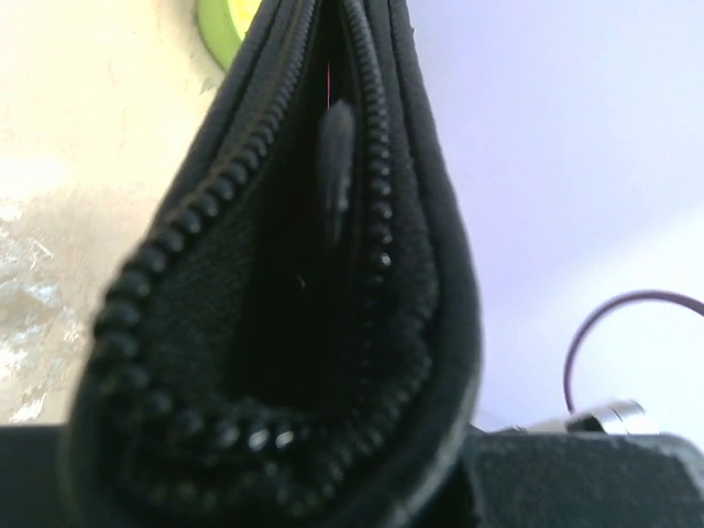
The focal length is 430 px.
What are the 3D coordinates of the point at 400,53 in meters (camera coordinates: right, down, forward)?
(0.008, -0.041, 0.082)

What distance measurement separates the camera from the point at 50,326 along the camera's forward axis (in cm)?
37.7

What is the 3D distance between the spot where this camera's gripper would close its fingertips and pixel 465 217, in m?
0.672

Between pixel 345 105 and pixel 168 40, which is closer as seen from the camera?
pixel 345 105

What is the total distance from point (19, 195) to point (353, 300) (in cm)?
40.6

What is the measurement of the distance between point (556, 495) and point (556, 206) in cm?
75.4

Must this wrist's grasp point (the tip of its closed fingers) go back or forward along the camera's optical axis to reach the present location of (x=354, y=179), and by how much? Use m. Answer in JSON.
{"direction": "back", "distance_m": 0.076}

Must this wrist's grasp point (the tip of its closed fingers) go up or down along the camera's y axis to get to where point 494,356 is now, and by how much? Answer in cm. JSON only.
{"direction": "down", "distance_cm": 14.1}

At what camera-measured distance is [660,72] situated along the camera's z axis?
61.3cm

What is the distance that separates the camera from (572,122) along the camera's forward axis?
0.676m

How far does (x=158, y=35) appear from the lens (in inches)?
17.77

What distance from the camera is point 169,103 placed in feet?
1.538

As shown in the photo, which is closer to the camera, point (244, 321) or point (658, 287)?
point (244, 321)

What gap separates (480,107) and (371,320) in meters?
0.763

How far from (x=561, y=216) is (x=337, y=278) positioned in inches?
28.50

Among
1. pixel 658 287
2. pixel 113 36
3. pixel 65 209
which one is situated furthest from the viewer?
pixel 658 287

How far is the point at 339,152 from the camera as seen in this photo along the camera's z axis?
7.6 centimetres

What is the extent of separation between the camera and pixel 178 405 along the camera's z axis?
50 millimetres

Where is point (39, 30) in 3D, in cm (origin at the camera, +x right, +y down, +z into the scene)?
(-26.8, -19.9, 35.6)

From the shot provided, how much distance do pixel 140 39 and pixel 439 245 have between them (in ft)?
1.628

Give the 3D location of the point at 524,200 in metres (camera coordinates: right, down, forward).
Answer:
(0.281, -0.114, 0.728)

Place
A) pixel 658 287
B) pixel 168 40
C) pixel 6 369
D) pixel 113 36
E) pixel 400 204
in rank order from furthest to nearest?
pixel 658 287
pixel 168 40
pixel 113 36
pixel 6 369
pixel 400 204

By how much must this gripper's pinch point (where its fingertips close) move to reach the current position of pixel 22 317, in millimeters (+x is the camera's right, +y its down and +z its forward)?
(-277, 18, 210)

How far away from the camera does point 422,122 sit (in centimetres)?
7.4

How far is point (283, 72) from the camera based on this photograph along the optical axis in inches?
3.05

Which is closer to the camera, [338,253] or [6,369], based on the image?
[338,253]
